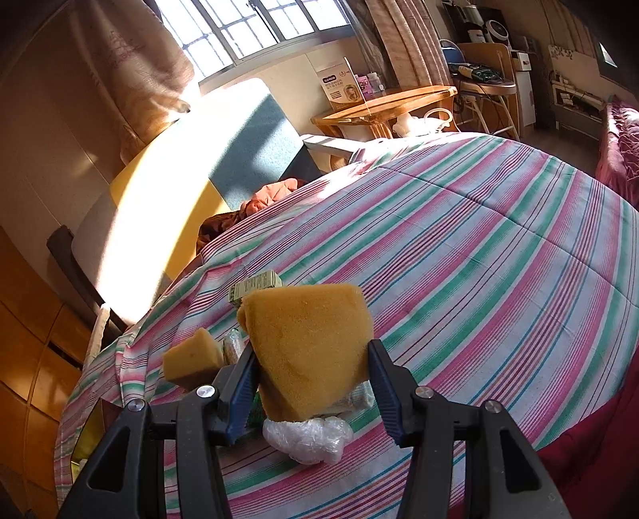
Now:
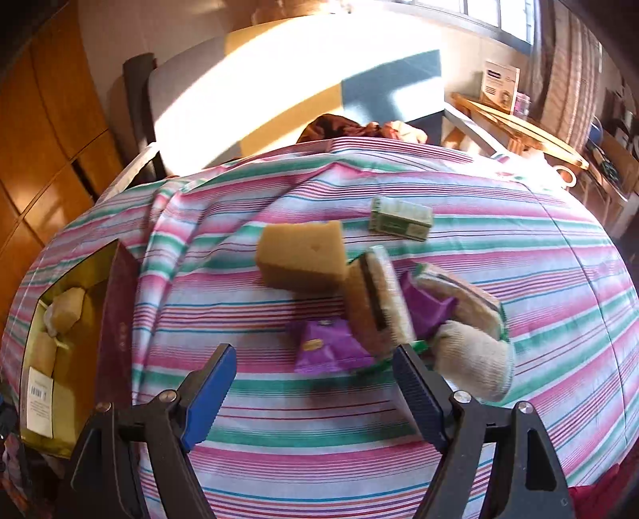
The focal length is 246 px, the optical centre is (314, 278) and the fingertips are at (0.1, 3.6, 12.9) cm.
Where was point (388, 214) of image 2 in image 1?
[240, 297]
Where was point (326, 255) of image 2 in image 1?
[198, 357]
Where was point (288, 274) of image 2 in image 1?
[188, 379]
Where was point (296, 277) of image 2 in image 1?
[194, 379]
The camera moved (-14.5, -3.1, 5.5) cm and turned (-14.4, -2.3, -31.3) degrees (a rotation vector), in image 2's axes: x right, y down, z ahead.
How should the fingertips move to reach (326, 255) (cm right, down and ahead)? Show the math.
Match in image 1: (198, 357)
Lens distortion: too large to triangulate
Estimated depth ≈ 20.8 cm
Right of the camera = (x - centre x) × depth / focal length = (326 - 314) × 20.8 / 246 = 1.0 cm
Down from the camera = (y - centre y) × depth / focal length = (255 - 278) × 20.8 / 246 = -1.9 cm
From the fingertips = (right, down, depth) - fingertips = (1.0, -1.9, 20.8) - (0.1, 3.6, 12.9) = (0.9, -5.5, 7.9) cm
Would the fingertips close on that exact spot? no
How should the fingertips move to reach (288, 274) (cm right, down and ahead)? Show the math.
Match in image 1: (188, 379)
Lens distortion: too large to triangulate
Estimated depth ≈ 21.3 cm
Right of the camera = (x - centre x) × depth / focal length = (288 - 314) × 21.3 / 246 = -2.3 cm
Down from the camera = (y - centre y) × depth / focal length = (274 - 278) × 21.3 / 246 = -0.3 cm
From the fingertips = (right, down, depth) - fingertips = (-2.3, -0.3, 21.3) - (0.1, 3.6, 12.9) = (-2.4, -3.9, 8.4) cm
Would the fingertips close on that exact spot? no
